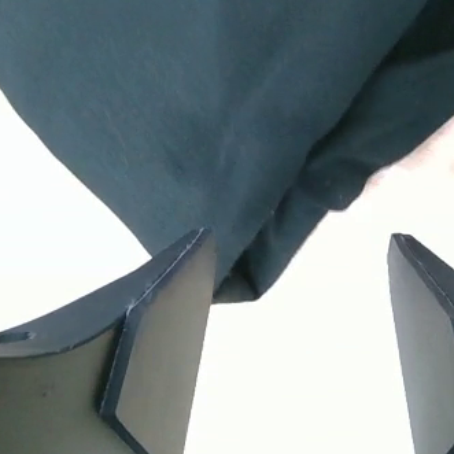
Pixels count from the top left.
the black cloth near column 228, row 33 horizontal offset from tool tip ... 2 centimeters left
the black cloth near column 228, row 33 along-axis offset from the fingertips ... 6 centimeters
